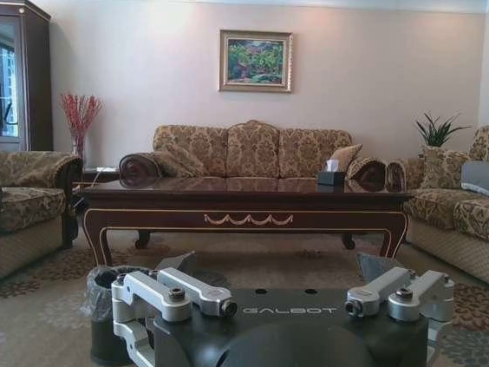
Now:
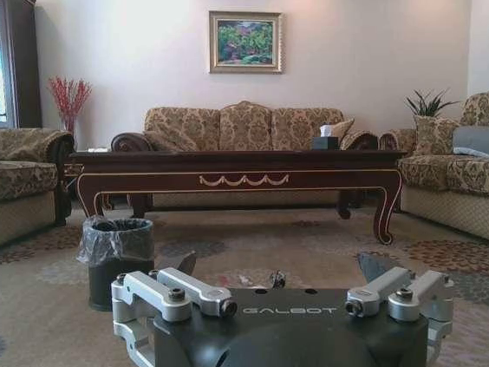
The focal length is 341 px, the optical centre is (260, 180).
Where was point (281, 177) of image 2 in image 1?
[285, 217]
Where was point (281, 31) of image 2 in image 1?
[291, 51]
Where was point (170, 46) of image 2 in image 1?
[180, 63]
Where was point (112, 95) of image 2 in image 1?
[122, 111]
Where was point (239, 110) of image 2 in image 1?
[247, 130]
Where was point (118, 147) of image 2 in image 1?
[126, 168]
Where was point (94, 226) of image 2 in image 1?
[98, 277]
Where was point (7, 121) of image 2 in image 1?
[19, 133]
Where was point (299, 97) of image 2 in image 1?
[308, 117]
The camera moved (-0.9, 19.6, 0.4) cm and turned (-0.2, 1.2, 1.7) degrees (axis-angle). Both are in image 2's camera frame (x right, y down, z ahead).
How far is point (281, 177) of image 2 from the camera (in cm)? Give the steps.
In image 1: (285, 217)
Lens distortion: small
With the camera's turn undone = (285, 217) rotated by (0.2, -1.2, -1.7) degrees = (279, 215)
Parallax in y = 215 - 177 = 38 px
Pixels from centre = 215 - 180 = 35 px
Depth = (focal length · move down - pixels from centre · move ahead) / parallax = (341 · 19.6 - 35 · 0.4) / 38 = (6683.6 - 14) / 38 = 6669.6 / 38 = 175.5 cm
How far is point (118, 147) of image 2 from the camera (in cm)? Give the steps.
In image 1: (126, 168)
Lens distortion: small
With the camera's turn undone = (126, 168) rotated by (0.2, -1.2, -1.7) degrees = (117, 171)
Parallax in y = 171 - 147 = 24 px
Pixels from centre = 171 - 180 = -9 px
Depth = (focal length · move down - pixels from centre · move ahead) / parallax = (341 · 19.6 - (-9) · 0.4) / 24 = (6683.6 - (-3.6)) / 24 = 6687.2 / 24 = 278.6 cm
